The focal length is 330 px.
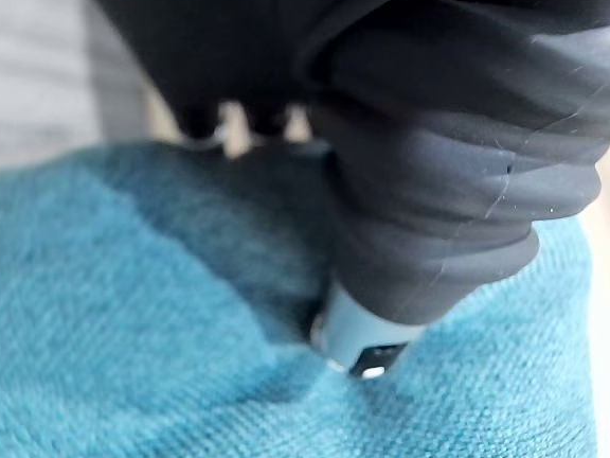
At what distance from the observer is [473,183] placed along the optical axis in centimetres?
6.5

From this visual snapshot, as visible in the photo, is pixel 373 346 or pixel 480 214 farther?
pixel 373 346

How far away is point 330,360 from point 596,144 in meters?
0.087

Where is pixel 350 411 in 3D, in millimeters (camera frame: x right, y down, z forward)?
(14, 56, 97)

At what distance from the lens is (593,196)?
2.86 inches

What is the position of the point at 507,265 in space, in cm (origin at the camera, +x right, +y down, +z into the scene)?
(4.9, 0.9, 7.8)

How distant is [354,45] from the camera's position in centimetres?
7.1

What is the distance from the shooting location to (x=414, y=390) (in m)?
0.097

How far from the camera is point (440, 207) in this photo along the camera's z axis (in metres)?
0.068

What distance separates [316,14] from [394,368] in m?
0.098

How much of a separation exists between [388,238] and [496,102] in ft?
0.106

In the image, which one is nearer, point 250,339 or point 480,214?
point 480,214

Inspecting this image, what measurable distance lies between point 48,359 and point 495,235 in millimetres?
124

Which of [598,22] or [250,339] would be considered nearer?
[598,22]

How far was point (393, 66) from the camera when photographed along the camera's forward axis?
6.6 cm

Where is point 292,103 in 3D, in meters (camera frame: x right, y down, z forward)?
(-0.005, -0.048, 0.133)

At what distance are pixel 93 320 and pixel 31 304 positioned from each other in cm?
2.0

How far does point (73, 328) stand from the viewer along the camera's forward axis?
0.326 feet

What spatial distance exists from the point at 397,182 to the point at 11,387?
0.372 ft

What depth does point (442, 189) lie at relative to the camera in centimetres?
6.6

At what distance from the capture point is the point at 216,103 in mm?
131
